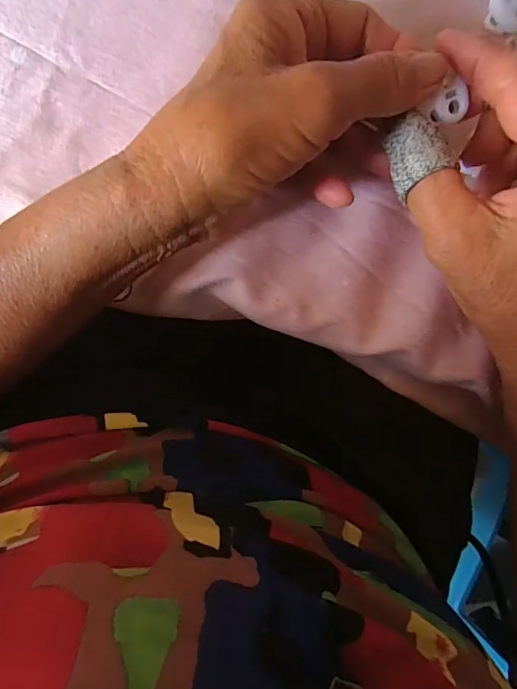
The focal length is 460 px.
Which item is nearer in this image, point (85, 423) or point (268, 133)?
point (268, 133)

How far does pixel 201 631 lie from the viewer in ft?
0.437

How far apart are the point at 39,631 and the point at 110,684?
0.082 feet

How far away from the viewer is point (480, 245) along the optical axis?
7.05 inches

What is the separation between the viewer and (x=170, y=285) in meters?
0.240

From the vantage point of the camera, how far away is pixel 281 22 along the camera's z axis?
0.163 m

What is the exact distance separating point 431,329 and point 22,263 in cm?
19.2

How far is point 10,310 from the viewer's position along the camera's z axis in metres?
0.178

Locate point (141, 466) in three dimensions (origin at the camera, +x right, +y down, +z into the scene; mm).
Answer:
(-52, 54, 203)

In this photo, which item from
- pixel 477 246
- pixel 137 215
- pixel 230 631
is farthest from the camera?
pixel 477 246

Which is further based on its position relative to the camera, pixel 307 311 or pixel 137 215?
pixel 307 311

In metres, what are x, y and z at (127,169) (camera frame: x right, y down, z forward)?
(-0.045, -0.060, 0.154)

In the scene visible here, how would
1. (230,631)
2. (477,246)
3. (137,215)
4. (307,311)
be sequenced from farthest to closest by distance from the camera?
1. (307,311)
2. (477,246)
3. (137,215)
4. (230,631)

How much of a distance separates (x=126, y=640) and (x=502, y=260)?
0.181 m

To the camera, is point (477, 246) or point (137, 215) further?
point (477, 246)

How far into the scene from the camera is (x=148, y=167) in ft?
0.503

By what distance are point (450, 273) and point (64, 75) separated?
0.205 meters

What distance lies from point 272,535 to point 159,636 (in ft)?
0.243

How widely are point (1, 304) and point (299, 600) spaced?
153 millimetres

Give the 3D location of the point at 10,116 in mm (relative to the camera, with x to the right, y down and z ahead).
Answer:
(-122, -112, 220)

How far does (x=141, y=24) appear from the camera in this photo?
0.219 meters

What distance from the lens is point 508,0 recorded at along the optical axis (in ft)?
0.714

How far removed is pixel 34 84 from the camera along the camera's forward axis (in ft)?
0.718
